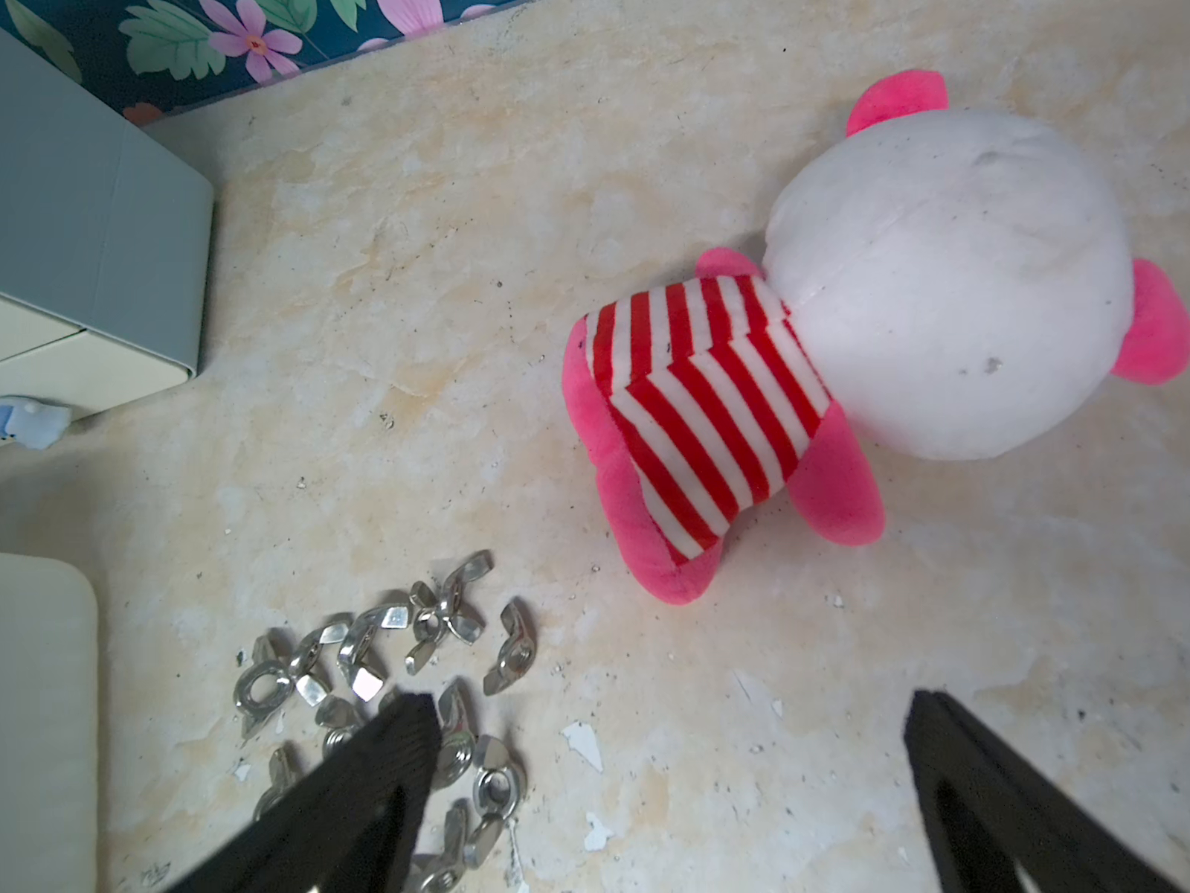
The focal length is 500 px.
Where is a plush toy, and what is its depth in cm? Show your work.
Position in the image: (950, 299)
Edge pixels: (595, 464), (1107, 185)
Size in the image = √((1107 - 595)² + (464 - 185)²) = 583 px
True size ≈ 16.6 cm
Distance from the camera = focal length × true size / size in the image = 500 × 16.6 / 583 = 14.2 cm
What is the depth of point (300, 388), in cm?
27.8
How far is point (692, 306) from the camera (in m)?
0.16
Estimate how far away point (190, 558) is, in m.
0.26
